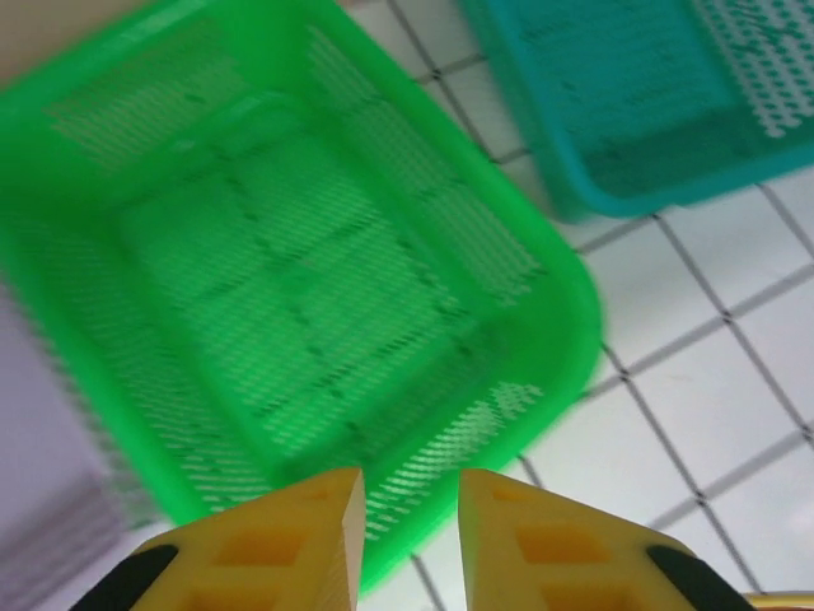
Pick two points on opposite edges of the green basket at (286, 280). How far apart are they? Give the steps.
Real span ~ 26.5 cm
Opposite edges: (102, 419), (438, 109)
Span in pixels = sqrt((438 - 102)**2 + (419 - 109)**2) = 457 px
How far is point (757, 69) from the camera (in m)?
0.421
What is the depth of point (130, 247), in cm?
38.8
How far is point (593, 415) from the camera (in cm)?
37.2
